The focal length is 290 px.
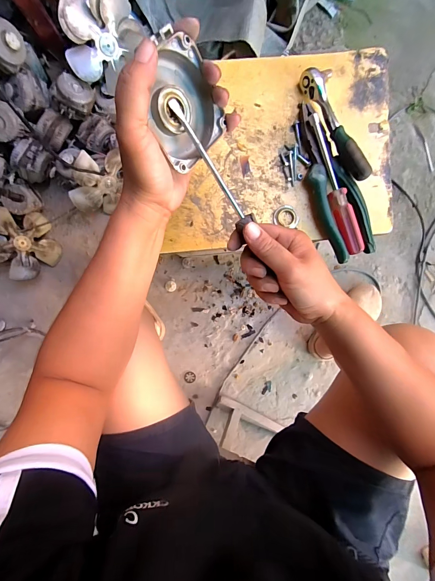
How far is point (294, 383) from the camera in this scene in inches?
32.55

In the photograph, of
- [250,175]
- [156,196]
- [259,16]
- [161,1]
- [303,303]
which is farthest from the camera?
[161,1]

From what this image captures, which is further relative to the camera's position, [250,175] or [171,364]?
[171,364]

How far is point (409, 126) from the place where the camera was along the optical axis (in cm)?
81.7

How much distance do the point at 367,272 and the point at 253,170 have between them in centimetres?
59.4

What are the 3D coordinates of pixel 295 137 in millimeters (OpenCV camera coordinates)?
(102, -198, 375)

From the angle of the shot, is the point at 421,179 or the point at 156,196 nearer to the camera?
the point at 156,196

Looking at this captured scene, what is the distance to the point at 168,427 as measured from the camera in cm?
39.7

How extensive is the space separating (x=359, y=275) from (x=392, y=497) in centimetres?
58.6

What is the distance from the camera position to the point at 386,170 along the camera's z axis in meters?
0.383

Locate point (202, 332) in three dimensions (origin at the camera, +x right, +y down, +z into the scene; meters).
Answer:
(-0.042, 0.117, 0.814)

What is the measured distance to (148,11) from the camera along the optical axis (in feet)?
2.231

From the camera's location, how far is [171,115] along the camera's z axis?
0.252 metres

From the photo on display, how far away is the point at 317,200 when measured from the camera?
0.374m

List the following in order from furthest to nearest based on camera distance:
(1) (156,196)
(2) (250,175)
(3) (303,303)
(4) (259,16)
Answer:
(4) (259,16) > (2) (250,175) > (3) (303,303) > (1) (156,196)

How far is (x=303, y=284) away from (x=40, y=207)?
2.528ft

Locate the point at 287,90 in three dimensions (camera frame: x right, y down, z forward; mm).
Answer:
(91, -258, 373)

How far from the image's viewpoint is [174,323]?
818 mm

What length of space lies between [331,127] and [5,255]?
76.4 cm

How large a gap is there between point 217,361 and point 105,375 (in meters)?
0.546

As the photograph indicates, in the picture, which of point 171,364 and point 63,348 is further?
point 171,364

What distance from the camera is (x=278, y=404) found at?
32.60 inches

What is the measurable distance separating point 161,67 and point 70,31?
22.64 inches
